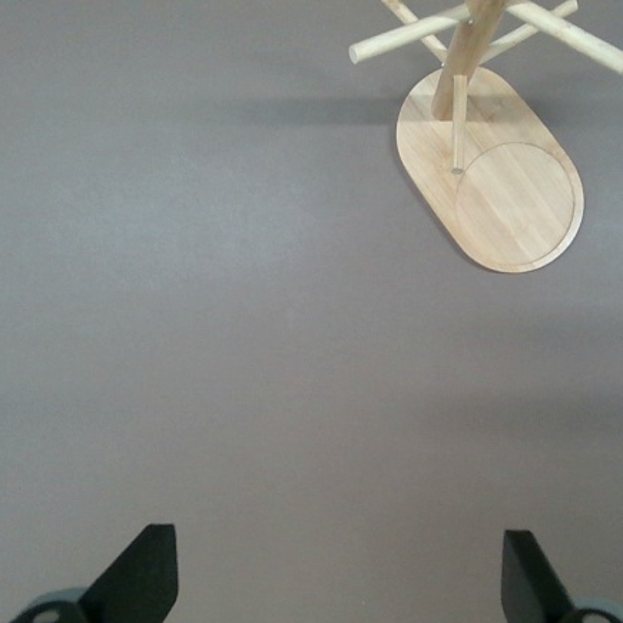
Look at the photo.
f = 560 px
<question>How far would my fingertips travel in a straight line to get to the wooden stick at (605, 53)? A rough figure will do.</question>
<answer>280 millimetres</answer>
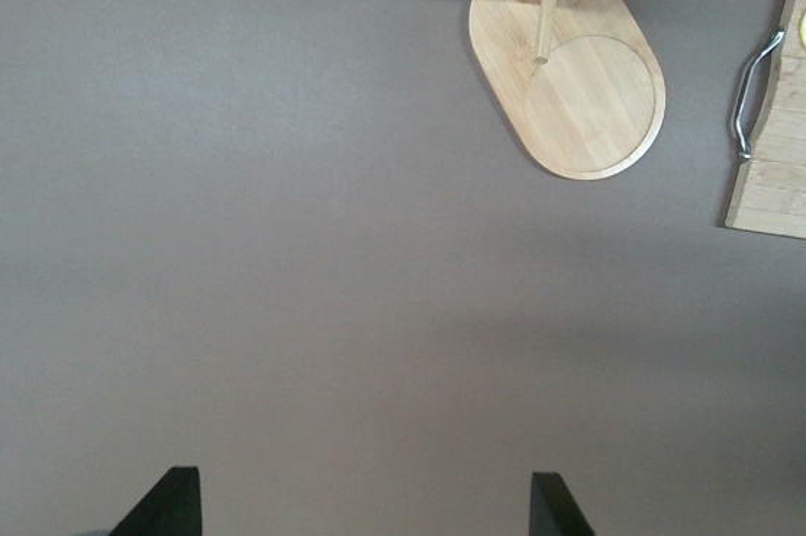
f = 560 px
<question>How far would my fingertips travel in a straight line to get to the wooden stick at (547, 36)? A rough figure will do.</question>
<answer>316 millimetres</answer>
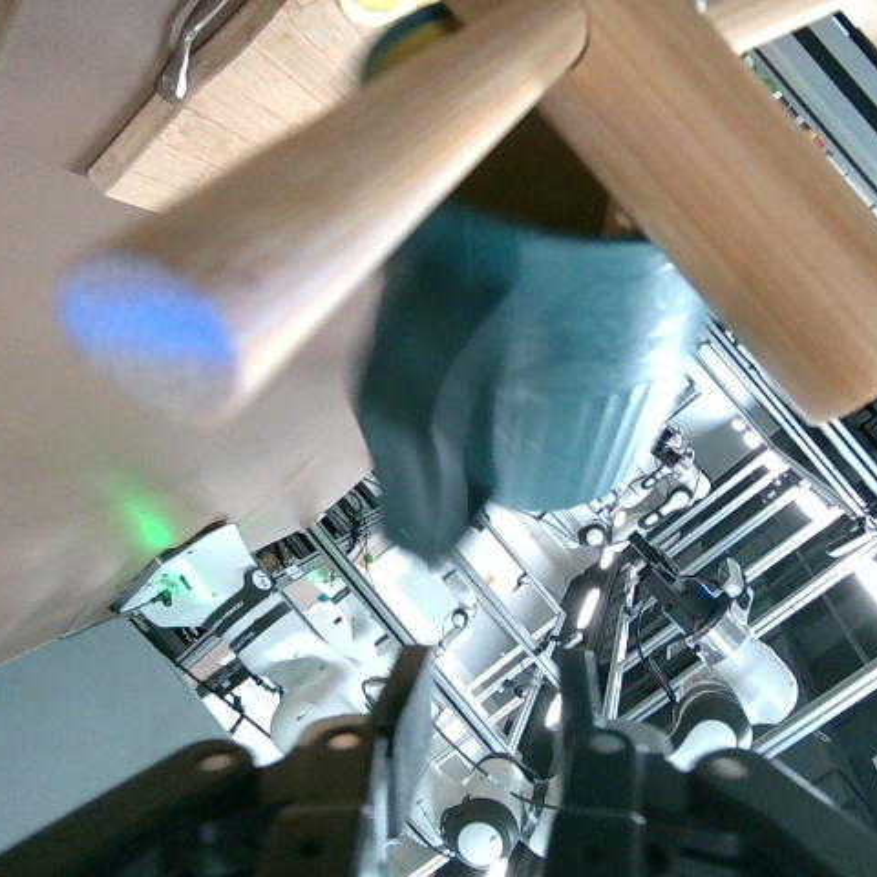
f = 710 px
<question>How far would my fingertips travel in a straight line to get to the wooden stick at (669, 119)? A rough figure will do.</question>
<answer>131 millimetres</answer>
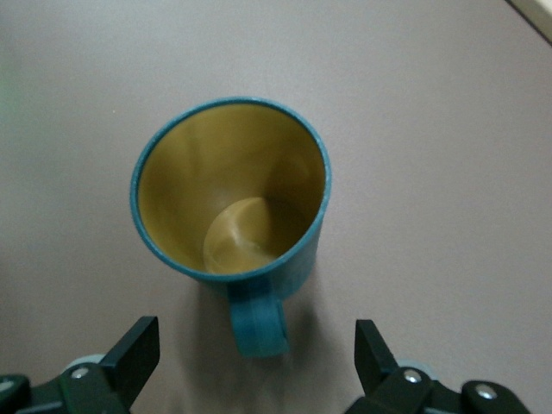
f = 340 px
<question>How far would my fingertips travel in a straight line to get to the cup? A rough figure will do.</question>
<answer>94 millimetres</answer>
